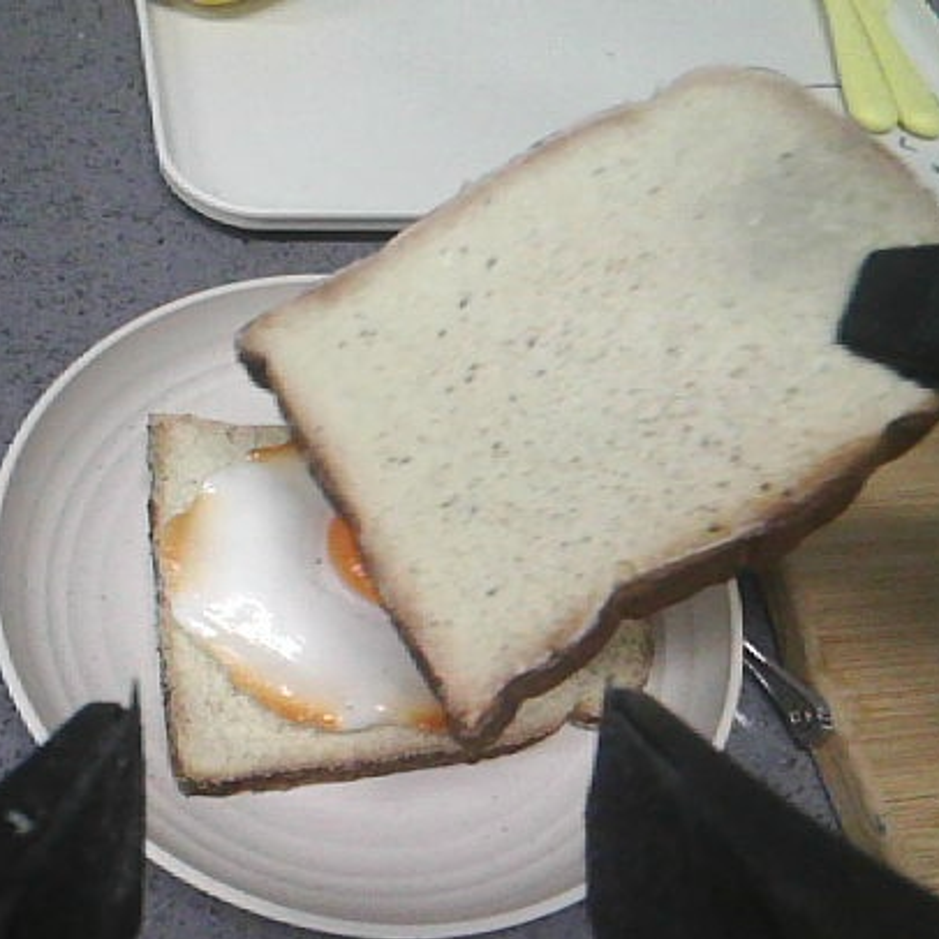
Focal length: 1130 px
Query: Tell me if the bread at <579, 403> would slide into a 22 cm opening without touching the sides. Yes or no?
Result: yes
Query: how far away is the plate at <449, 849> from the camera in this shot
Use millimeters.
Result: 279 mm from the camera.
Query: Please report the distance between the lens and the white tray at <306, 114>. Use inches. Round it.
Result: Roughly 17 in from the viewpoint.
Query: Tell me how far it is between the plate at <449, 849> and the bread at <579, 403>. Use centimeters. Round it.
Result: My estimate is 12 cm.
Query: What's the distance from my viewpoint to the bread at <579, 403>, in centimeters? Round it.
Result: Roughly 22 cm from the viewpoint.
